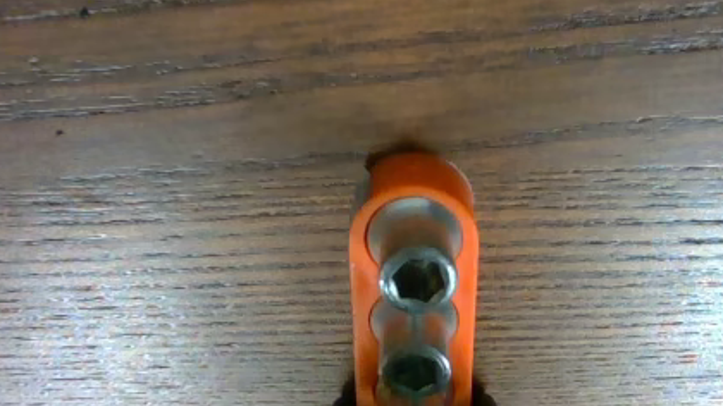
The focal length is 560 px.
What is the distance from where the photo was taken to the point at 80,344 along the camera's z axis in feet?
0.310

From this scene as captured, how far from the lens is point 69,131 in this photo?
79 millimetres

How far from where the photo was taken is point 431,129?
7.3cm

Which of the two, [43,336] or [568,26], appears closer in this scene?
[568,26]

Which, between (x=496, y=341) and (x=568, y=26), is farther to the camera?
(x=496, y=341)

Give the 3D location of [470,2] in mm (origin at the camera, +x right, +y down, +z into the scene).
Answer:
(13, -24, 66)

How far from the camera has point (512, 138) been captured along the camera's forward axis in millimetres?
72

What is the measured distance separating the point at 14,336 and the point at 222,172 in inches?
1.89

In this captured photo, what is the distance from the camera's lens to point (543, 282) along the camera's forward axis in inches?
3.20

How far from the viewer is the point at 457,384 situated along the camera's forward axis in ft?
0.256

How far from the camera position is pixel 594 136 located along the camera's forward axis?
0.071 m

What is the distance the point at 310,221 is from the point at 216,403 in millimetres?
40

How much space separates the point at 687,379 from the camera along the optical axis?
86 millimetres

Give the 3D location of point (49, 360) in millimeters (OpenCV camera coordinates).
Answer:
(-51, 26, 97)

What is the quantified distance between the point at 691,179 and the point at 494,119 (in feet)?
0.094

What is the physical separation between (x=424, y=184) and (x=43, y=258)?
0.193ft

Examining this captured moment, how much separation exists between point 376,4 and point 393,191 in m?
0.022

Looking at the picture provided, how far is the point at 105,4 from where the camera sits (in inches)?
2.79

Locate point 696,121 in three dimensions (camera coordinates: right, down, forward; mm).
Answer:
(44, -11, 69)
